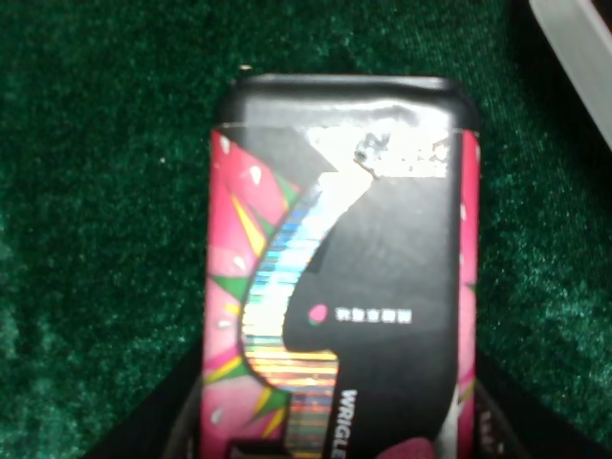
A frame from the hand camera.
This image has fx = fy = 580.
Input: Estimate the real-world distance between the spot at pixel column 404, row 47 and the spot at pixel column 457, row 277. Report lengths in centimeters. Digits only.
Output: 6.4
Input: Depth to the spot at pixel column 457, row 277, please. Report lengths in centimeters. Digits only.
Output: 8.1
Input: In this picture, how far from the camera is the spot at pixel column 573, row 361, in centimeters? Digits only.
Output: 13.1
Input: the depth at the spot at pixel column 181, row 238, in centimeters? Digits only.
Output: 12.8
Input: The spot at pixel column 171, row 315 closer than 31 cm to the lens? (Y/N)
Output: Y
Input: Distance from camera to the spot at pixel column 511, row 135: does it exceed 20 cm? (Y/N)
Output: N
